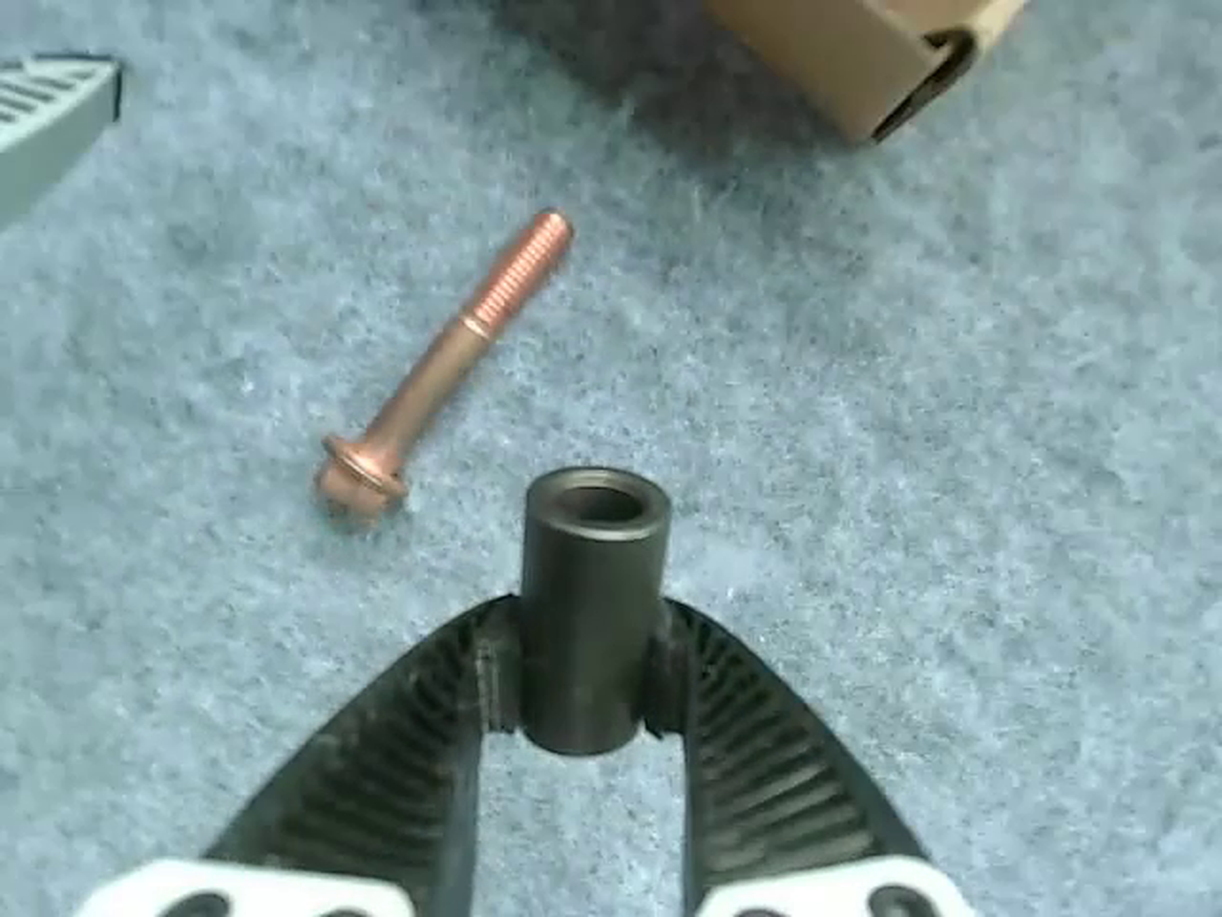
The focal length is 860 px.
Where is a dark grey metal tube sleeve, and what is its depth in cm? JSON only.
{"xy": [587, 533], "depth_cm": 9.8}
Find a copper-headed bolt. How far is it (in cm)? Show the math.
Location: (358, 478)
Edge pixels: (332, 501), (558, 263)
Span in pixels = √((558 − 332)² + (501 − 263)²) = 328 px
Physical span ≈ 6.8 cm
Distance from the camera = focal length × physical span ÷ span in pixels = 860 × 6.8 ÷ 328 = 17.8 cm
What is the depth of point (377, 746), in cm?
9.1
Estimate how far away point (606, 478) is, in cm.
10.8
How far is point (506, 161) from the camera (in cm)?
18.3
